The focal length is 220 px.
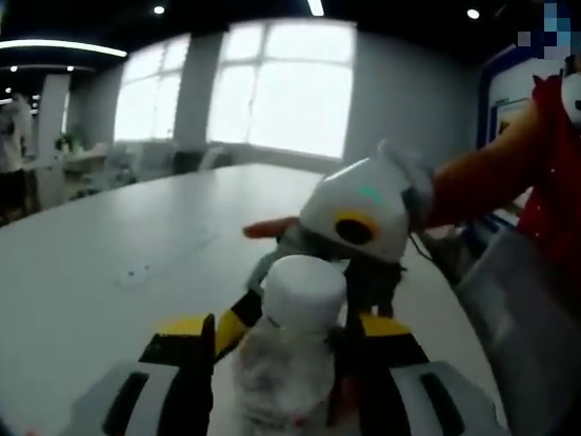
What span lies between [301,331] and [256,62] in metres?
3.014

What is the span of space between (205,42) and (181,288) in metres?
3.492

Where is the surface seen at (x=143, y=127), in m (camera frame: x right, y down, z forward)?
(-2.465, -1.544, 2.960)

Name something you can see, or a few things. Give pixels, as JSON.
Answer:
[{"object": "clear plastic bottle", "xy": [288, 369]}, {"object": "white table", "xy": [73, 280]}]

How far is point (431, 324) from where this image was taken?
28.9cm

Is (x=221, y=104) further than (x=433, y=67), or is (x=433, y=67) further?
(x=221, y=104)

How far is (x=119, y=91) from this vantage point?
2878 mm

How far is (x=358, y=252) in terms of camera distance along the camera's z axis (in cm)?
14.3

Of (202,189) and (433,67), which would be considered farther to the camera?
(433,67)

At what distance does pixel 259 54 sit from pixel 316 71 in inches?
30.78

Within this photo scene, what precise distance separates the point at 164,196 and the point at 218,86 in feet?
8.148

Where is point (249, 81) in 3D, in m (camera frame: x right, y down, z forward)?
(-0.489, -1.710, 2.392)

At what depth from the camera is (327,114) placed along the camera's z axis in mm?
2299

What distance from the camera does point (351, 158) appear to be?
2.347 m

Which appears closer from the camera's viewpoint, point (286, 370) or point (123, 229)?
point (286, 370)

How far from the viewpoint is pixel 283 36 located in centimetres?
211.1

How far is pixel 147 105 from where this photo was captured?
2.833 metres

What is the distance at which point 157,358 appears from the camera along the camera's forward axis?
0.203 feet
